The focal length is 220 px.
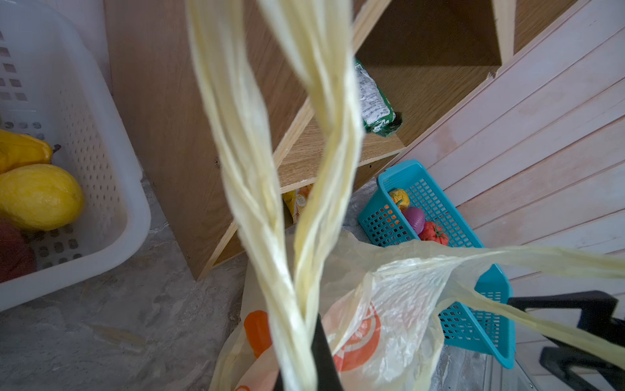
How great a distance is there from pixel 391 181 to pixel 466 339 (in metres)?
0.302

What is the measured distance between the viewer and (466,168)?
553mm

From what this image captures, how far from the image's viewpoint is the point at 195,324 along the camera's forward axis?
239 millimetres

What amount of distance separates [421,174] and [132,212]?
1.958ft

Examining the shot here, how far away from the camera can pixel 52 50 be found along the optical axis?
0.214m

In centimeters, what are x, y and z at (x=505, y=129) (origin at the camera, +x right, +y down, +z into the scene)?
(44.9, -15.2, 49.1)

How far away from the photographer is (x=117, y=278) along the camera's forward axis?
0.222 m

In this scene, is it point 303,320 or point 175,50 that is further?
point 175,50

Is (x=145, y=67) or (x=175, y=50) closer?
(x=175, y=50)

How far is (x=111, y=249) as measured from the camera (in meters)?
0.147

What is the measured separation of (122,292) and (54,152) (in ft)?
0.531

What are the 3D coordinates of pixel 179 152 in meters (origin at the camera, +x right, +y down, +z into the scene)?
(-0.110, -0.040, 0.191)

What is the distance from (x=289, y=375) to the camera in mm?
62

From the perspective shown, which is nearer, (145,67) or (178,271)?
(145,67)

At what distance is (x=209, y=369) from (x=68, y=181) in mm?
213

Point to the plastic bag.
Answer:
(389,305)

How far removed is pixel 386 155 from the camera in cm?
31.6

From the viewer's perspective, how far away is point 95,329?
198 millimetres
